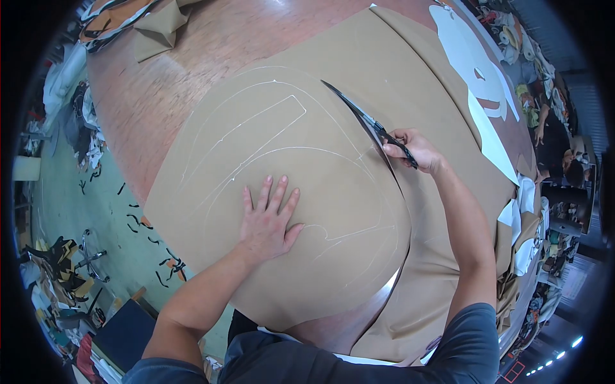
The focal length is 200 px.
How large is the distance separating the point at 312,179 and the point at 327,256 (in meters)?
0.188

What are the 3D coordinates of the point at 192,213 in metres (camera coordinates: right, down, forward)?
(-0.271, 0.037, 0.382)

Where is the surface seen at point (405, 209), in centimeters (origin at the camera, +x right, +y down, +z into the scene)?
(24.5, 3.4, 48.6)

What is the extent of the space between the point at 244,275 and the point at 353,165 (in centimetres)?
33.7

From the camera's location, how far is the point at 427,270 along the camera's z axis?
0.513 meters

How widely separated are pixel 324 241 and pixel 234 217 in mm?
214

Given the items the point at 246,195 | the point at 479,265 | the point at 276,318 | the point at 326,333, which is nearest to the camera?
the point at 479,265

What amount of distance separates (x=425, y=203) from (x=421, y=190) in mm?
40

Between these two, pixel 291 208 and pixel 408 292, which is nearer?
pixel 291 208

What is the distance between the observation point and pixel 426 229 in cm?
50.4

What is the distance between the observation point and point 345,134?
17.13 inches

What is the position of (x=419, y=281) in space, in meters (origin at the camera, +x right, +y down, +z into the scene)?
(0.335, 0.267, 0.515)

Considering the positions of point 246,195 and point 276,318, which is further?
point 276,318

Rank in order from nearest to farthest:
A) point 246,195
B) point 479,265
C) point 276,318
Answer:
point 479,265 → point 246,195 → point 276,318

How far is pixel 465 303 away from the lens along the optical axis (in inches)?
7.71

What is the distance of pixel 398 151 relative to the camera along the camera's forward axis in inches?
14.55

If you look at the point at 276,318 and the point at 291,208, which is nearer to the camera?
the point at 291,208

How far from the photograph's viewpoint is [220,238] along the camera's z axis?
1.329 ft

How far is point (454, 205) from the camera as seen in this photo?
301mm

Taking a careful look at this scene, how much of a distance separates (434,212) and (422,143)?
253 mm

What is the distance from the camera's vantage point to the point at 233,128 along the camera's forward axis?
15.07 inches

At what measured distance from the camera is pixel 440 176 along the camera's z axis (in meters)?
0.337

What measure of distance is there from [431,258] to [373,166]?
345 mm
